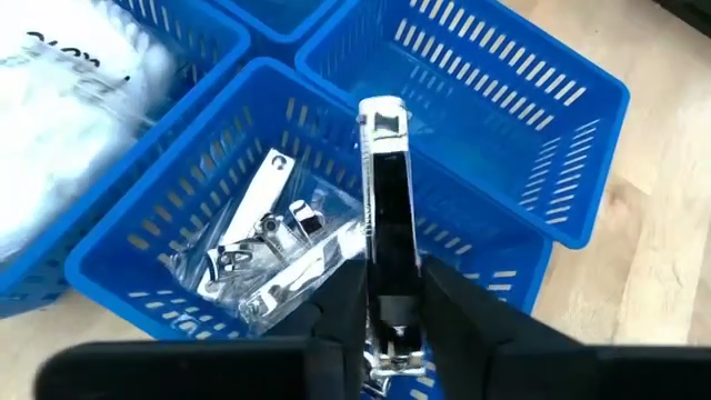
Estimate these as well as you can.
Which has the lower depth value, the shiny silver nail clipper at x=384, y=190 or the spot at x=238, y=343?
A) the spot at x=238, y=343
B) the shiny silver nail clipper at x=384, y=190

A

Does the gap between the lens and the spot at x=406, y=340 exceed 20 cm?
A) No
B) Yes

A

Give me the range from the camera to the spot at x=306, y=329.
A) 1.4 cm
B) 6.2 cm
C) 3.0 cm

B

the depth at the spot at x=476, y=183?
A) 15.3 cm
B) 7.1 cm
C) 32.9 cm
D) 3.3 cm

A

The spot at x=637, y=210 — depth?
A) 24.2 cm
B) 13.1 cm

A

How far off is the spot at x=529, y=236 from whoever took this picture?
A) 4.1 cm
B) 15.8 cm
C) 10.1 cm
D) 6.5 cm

B

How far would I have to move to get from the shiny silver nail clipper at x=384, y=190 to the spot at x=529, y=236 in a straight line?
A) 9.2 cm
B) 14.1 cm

A

